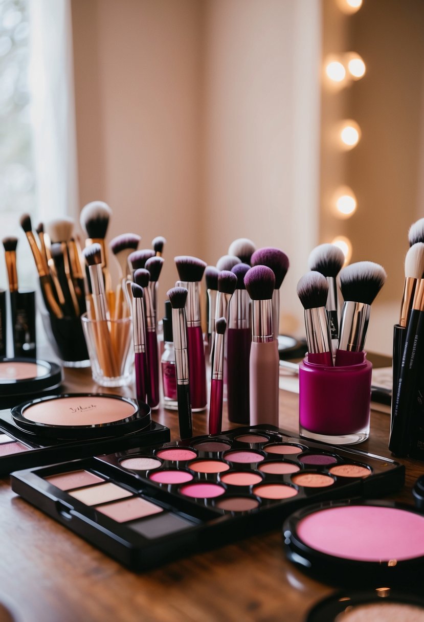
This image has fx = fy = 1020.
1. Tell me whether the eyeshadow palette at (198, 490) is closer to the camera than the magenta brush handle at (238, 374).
Yes
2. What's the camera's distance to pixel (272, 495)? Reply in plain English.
The camera sees pixel (272, 495) at a depth of 53.9 centimetres.
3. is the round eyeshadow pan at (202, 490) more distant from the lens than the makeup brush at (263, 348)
No
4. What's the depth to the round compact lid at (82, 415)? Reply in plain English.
In this image, the depth of the round compact lid at (82, 415) is roughly 68.3 centimetres.
